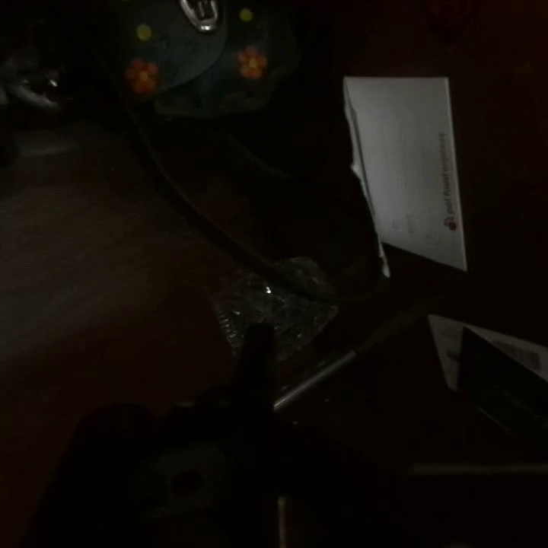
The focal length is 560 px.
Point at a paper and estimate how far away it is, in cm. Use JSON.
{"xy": [396, 107], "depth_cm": 25.5}
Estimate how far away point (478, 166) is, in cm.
23.3
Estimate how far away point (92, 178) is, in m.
0.359
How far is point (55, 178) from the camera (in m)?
0.349
